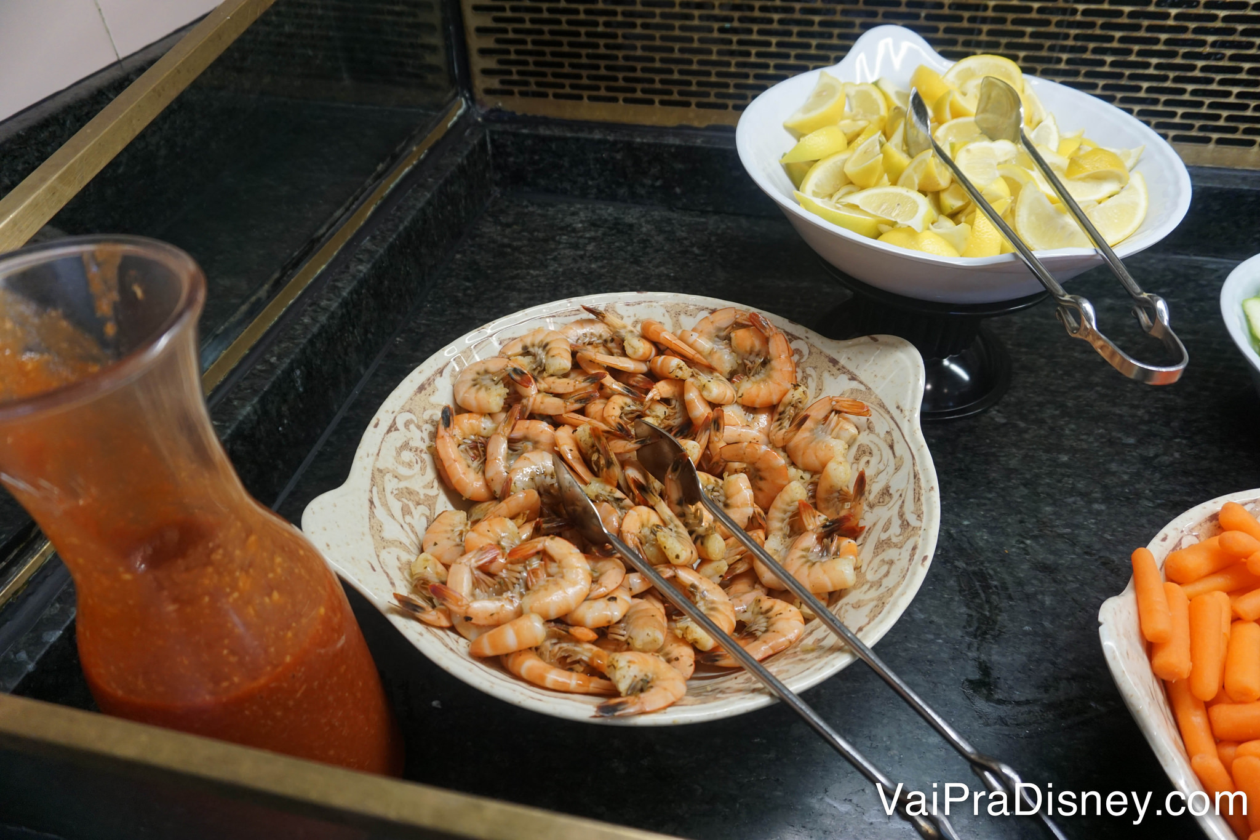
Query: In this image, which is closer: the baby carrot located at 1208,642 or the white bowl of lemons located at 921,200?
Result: baby carrot
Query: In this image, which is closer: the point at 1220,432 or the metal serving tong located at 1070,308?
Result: metal serving tong located at 1070,308
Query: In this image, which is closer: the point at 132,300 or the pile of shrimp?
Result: point at 132,300
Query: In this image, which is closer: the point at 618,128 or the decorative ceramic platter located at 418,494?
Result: decorative ceramic platter located at 418,494
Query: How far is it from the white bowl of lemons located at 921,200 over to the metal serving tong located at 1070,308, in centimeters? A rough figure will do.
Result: 13
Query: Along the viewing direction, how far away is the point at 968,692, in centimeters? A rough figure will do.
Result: 65
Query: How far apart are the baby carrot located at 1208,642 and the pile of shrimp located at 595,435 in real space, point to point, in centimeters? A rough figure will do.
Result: 37
